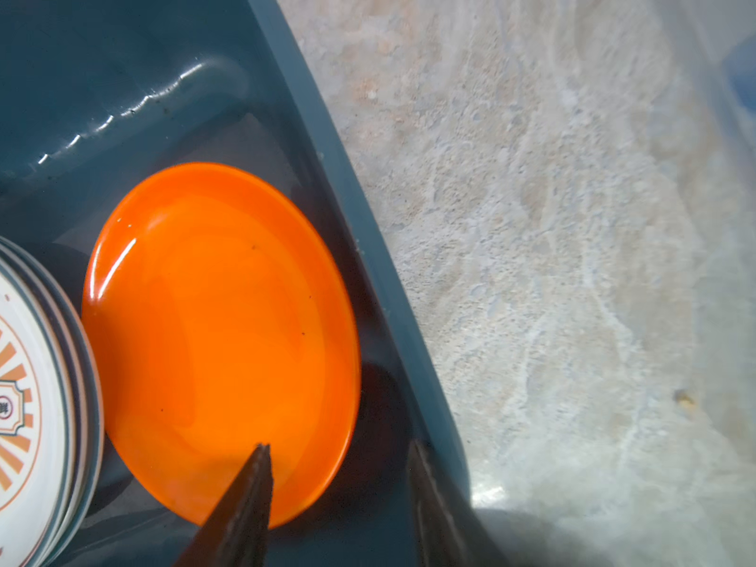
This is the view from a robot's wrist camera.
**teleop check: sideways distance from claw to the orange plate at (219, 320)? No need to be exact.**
Left: 6 cm.

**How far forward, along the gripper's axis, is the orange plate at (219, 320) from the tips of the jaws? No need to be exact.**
6 cm.

